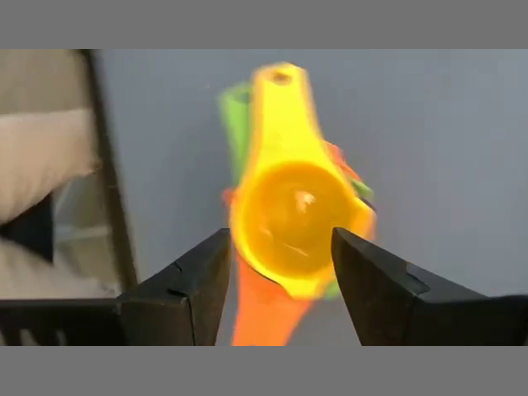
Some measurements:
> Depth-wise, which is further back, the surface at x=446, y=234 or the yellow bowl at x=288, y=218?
the surface at x=446, y=234
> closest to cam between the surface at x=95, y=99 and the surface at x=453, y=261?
That would be the surface at x=453, y=261.
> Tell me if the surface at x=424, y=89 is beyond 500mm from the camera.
no
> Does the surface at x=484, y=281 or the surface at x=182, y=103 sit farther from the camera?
My answer is the surface at x=182, y=103.
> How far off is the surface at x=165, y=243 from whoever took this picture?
It's roughly 244mm from the lens.
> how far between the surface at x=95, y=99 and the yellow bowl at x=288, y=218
The distance is about 230mm.
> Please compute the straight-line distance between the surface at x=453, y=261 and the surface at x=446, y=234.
About 21mm, straight-line.
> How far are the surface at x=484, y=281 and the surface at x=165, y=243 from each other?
Roughly 258mm in a straight line.
